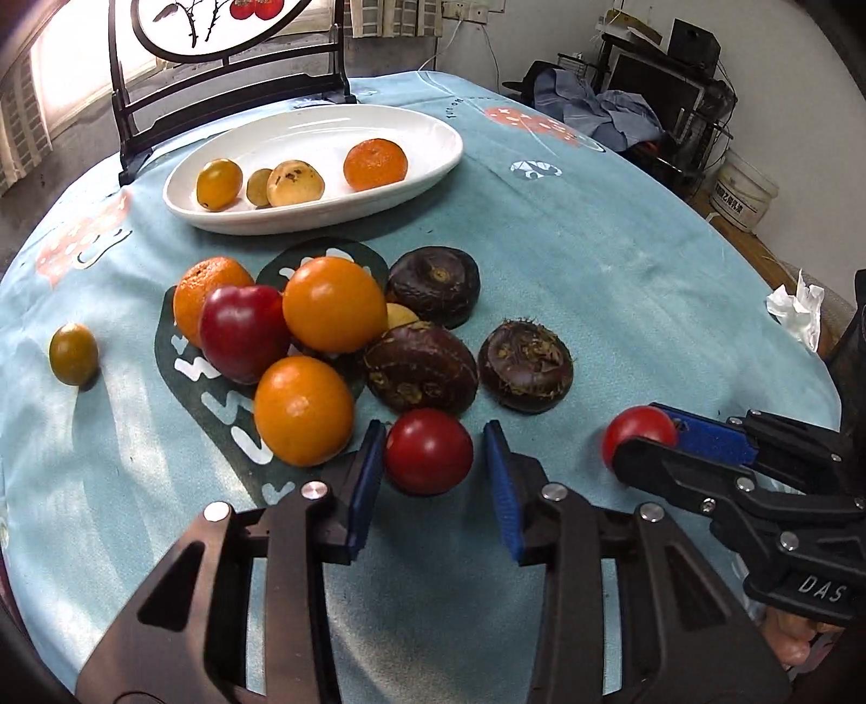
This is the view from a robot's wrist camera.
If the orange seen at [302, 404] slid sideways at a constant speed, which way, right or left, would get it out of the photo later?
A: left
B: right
B
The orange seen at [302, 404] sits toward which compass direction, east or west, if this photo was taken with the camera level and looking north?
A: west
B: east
A
